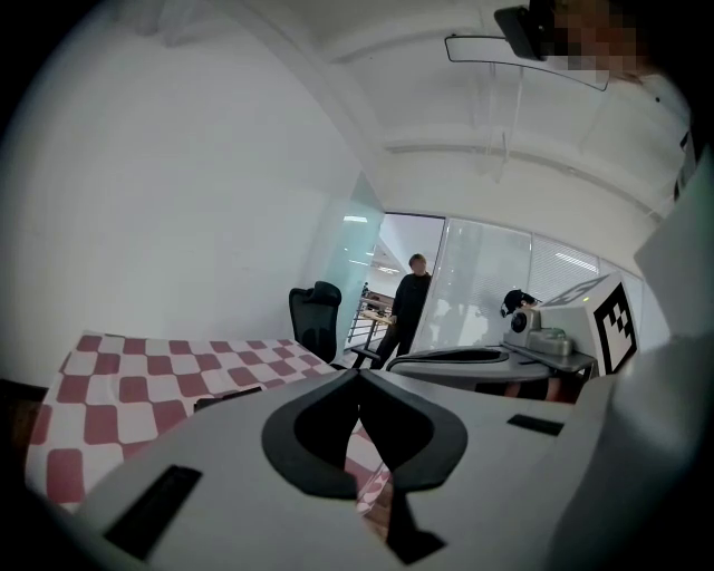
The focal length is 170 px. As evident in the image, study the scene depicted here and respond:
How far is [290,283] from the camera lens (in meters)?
1.382

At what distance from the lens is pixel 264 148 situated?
0.846 meters

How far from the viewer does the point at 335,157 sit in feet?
4.474

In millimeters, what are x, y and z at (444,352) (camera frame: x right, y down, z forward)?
(72, 54, 124)

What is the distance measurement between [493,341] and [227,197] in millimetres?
2760

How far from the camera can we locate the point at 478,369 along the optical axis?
0.083 meters

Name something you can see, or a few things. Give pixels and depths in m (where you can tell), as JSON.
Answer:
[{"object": "black office chair", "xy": [316, 318], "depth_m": 1.215}, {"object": "person", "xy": [407, 298]}]

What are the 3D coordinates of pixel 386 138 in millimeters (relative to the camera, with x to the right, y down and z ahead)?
(460, -2299, 2090)

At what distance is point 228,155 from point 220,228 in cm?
43.8

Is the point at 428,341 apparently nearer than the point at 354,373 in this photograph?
No

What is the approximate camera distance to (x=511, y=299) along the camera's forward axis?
3.546ft

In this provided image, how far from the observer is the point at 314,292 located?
111.5 cm

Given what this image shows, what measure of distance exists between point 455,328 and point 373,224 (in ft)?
5.515

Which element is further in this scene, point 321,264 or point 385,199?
point 385,199

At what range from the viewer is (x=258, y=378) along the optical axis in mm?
402

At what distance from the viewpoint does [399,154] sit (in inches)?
89.59

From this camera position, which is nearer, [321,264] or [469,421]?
[469,421]

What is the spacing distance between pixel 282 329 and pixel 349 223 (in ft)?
4.206
